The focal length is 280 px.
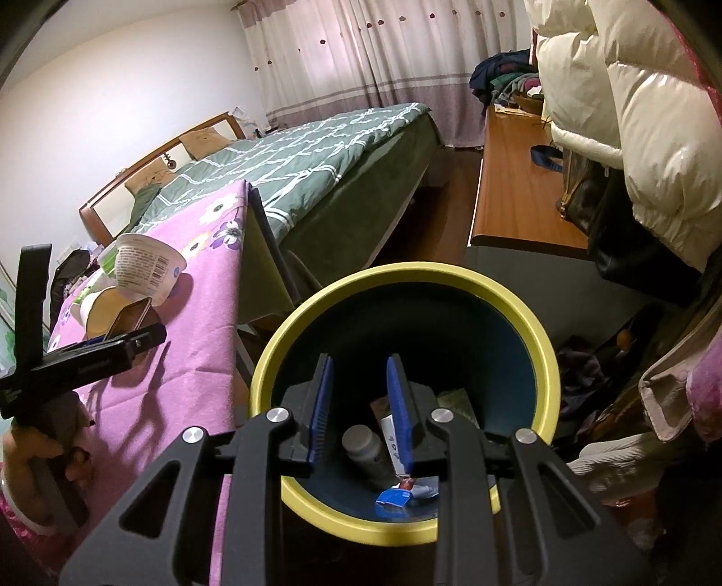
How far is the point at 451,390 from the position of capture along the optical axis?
12.69 inches

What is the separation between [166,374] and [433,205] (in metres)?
1.829

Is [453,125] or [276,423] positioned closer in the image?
[276,423]

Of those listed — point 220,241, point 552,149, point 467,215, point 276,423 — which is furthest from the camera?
point 467,215

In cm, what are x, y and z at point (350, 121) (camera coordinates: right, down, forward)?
(-5.0, -116.8, 160.5)

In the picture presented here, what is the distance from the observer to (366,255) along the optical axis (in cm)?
101.7

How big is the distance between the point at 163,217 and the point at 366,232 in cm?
130.7

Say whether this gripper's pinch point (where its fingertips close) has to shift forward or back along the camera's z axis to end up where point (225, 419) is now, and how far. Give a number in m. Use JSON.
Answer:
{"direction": "forward", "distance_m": 0.020}

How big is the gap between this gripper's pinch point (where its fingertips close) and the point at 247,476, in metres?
0.082

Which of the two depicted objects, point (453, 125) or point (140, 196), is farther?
point (453, 125)

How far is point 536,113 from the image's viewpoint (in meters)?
1.036

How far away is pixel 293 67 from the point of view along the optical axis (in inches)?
89.70

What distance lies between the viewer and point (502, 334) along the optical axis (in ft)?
0.691

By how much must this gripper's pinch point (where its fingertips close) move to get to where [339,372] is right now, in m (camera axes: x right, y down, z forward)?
(-0.021, 0.048, 0.164)

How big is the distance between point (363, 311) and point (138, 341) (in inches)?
8.18

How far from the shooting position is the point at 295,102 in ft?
8.566

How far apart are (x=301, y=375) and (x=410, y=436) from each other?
0.632 feet

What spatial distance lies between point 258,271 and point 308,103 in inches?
116.01

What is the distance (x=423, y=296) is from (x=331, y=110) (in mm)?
3085

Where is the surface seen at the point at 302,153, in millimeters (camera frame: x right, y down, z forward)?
(-276, -701, 1227)

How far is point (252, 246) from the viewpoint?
526mm

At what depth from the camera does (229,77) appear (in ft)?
7.168

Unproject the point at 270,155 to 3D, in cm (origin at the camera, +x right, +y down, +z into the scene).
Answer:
(-53.3, -85.2, 148.5)

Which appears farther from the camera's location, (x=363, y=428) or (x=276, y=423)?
(x=363, y=428)

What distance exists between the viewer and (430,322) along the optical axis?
27.2 centimetres

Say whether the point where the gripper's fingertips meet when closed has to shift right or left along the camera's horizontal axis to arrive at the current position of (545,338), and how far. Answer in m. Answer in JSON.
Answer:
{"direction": "right", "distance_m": 0.133}

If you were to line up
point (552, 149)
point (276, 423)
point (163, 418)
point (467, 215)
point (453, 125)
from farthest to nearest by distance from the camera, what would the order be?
point (453, 125), point (467, 215), point (552, 149), point (163, 418), point (276, 423)
